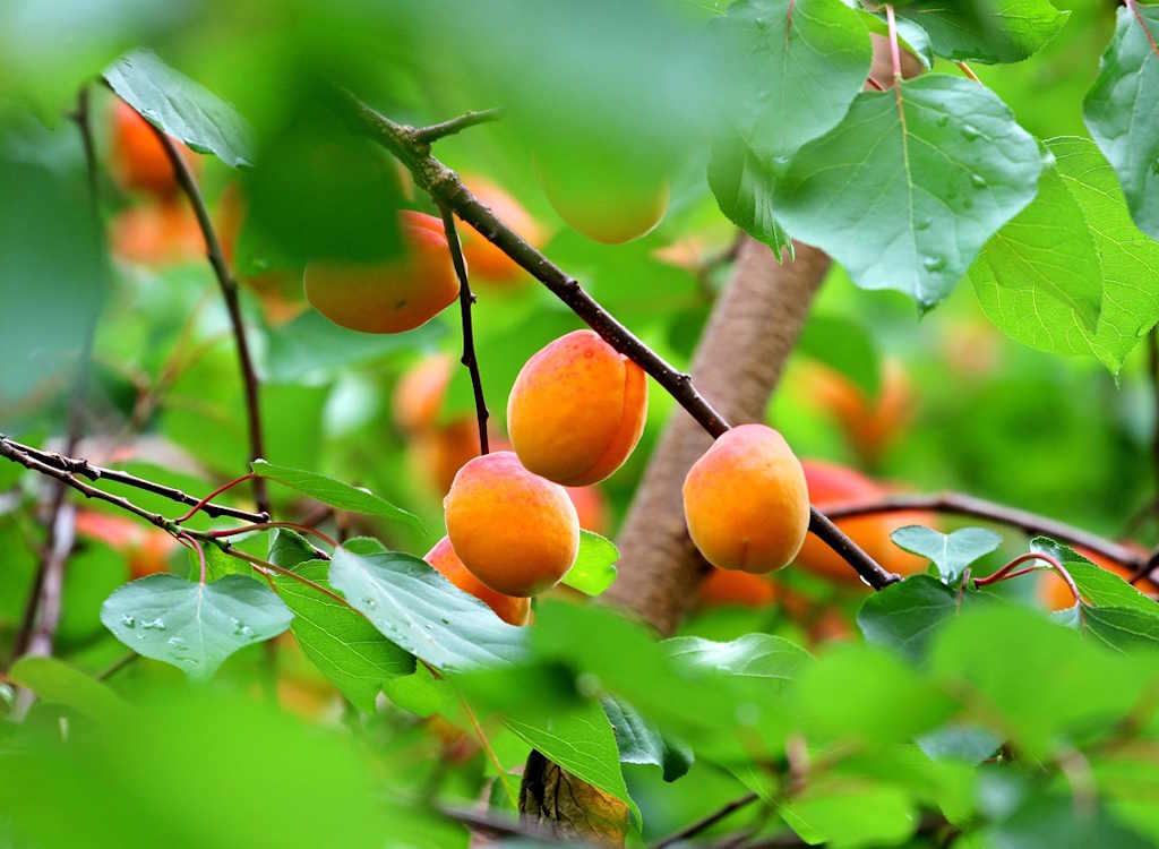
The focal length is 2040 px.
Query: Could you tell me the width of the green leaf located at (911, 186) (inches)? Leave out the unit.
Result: 2.9
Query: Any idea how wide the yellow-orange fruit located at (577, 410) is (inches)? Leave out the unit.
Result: 1.7
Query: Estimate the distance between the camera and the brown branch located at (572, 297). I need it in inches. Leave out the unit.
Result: 25.4
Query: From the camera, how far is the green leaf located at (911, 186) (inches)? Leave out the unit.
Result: 23.6
